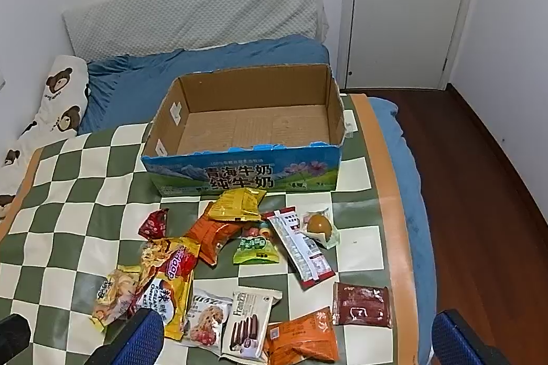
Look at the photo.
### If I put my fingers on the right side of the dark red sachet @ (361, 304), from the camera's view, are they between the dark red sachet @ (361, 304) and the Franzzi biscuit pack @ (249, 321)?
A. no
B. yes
A.

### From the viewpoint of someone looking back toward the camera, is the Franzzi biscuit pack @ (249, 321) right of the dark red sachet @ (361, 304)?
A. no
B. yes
B.

